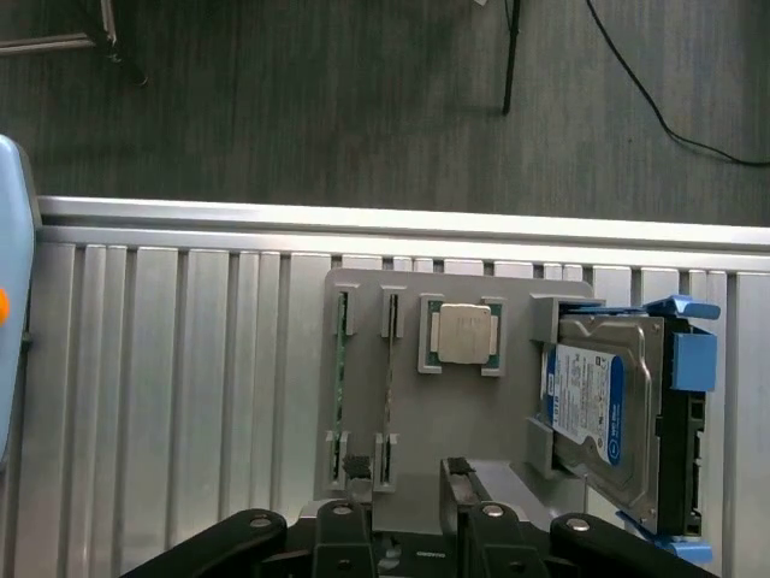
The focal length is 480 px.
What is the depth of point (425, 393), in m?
0.359
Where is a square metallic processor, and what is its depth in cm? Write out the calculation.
Pixel: (463, 324)
Opposite edges: (463, 363), (465, 305)
Apparent size = sqrt((465 - 463)**2 + (363 - 305)**2) = 58 px
True size ~ 4.2 cm
Depth = focal length * true size / apparent size = 480 * 4.2 / 58 = 34.8 cm
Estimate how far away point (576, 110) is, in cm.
126.2
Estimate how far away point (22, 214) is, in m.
0.329
